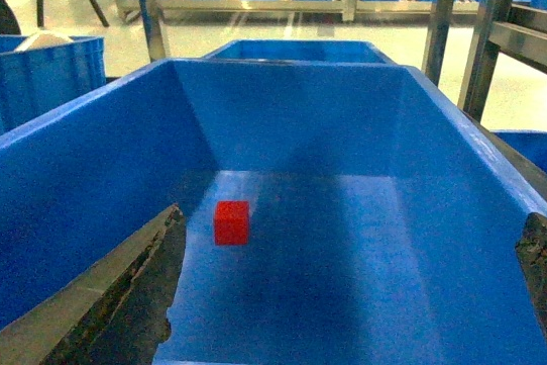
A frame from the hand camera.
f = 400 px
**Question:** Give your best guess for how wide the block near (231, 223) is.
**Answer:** 38 mm

